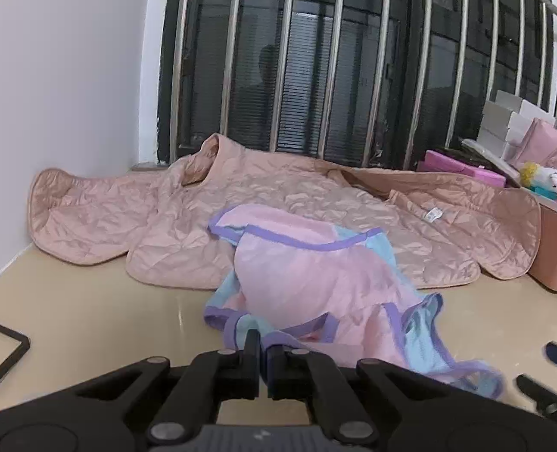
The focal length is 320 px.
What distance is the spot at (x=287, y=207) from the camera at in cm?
Approximately 60.0 cm
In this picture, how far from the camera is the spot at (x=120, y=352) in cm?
Approximately 23.8 cm
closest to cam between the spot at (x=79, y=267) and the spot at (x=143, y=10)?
The spot at (x=79, y=267)
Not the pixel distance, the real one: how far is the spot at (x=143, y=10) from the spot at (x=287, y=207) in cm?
Approximately 71.2 cm
